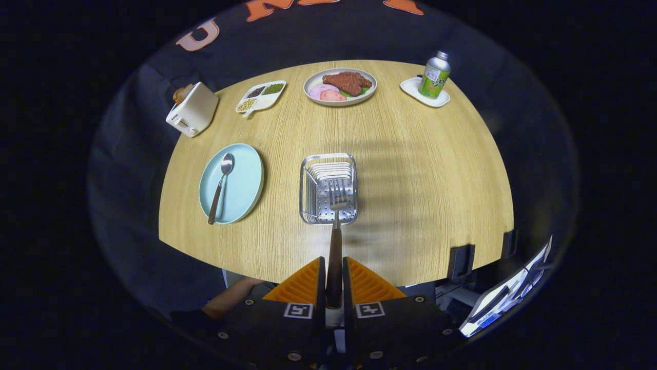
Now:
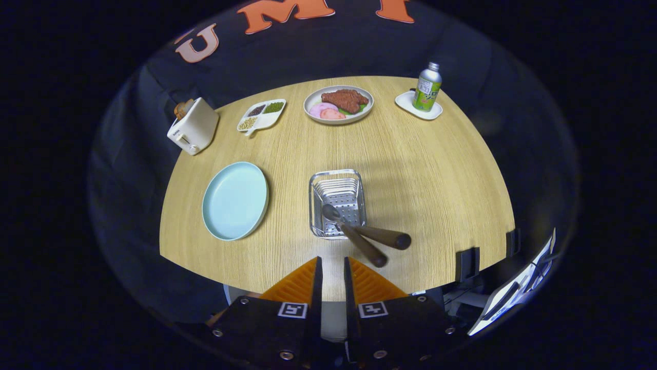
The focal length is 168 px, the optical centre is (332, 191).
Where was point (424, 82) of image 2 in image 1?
[431, 69]
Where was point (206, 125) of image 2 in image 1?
[205, 107]
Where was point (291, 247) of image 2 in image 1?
[284, 231]
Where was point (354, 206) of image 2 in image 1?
[349, 191]
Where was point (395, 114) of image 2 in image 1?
[400, 99]
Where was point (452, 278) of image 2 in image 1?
[444, 275]
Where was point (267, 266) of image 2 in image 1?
[260, 250]
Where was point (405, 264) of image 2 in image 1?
[397, 255]
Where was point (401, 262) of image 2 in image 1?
[394, 253]
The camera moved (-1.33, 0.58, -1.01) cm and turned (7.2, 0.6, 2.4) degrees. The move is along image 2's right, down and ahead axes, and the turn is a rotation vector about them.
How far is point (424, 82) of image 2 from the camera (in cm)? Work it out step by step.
In image 1: (431, 69)
Lens distortion: too large to triangulate
Depth by eye ~ 29.9 cm
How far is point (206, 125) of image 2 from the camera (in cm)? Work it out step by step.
In image 1: (205, 107)
Lens distortion: too large to triangulate
Depth by eye ~ 44.8 cm
